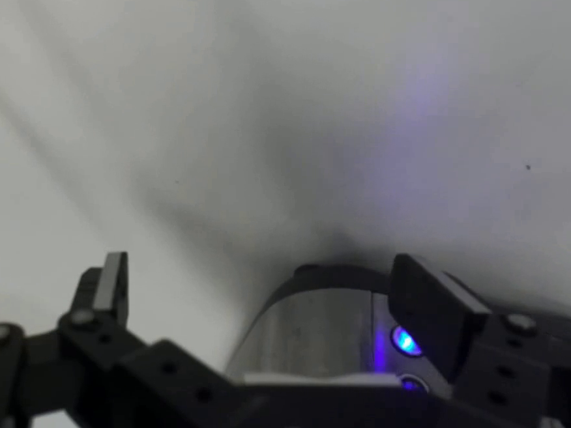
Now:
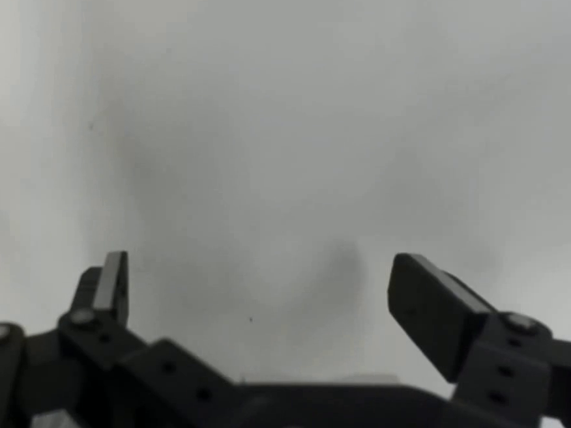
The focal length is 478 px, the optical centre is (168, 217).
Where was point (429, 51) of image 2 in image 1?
out of view
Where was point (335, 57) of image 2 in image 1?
out of view
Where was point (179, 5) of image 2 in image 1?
out of view
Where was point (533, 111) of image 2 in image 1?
out of view
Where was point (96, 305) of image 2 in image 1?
on the gripper
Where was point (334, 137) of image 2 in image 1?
out of view
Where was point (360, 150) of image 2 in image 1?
out of view
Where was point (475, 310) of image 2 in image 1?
on the gripper
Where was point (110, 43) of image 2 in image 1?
out of view
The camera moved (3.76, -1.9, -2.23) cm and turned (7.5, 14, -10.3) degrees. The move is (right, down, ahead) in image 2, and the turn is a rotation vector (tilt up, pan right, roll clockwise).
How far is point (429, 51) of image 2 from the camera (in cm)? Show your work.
In image 1: out of view, so can't triangulate
Estimated depth ~ 14.4 cm
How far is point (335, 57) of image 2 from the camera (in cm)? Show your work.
In image 1: out of view, so can't triangulate
Estimated depth ~ 15.1 cm
